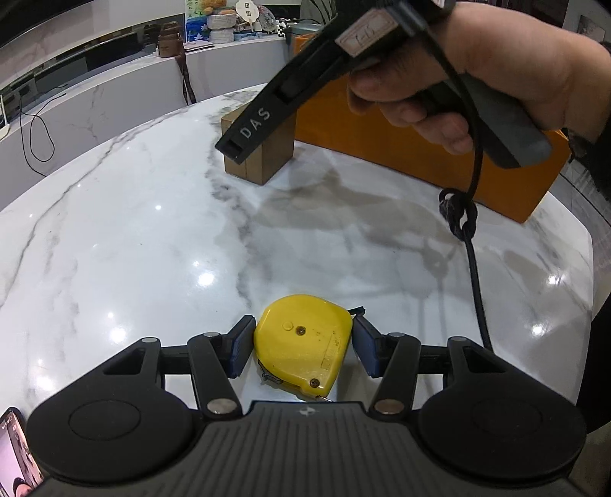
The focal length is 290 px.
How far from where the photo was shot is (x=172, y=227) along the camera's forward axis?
0.21 metres

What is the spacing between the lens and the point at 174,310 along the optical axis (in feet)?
0.55

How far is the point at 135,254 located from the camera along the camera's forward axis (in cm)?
19.2

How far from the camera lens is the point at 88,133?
33.24 inches

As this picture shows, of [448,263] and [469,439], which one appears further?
[448,263]

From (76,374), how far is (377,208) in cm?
27.1

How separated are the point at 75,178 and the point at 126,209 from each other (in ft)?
0.39

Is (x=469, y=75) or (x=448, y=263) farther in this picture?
(x=448, y=263)

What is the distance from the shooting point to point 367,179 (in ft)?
0.88

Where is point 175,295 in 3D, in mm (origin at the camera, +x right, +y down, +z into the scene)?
(-88, 27, 175)

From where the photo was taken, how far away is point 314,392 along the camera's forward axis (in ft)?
0.39

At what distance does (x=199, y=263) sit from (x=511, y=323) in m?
0.25

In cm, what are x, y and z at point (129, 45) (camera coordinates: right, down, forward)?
(-87.4, -103.5, 90.7)

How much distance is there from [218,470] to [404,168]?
295 millimetres

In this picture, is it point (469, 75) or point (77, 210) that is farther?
point (77, 210)

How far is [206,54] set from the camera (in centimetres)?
98.6

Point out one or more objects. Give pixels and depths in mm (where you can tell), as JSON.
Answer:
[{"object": "yellow tape measure", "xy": [304, 342], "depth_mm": 129}, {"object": "white marble table", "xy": [134, 237], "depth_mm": 200}, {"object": "orange box", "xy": [420, 153], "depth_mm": 255}, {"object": "knot", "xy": [464, 218]}]

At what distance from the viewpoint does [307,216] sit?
0.23m
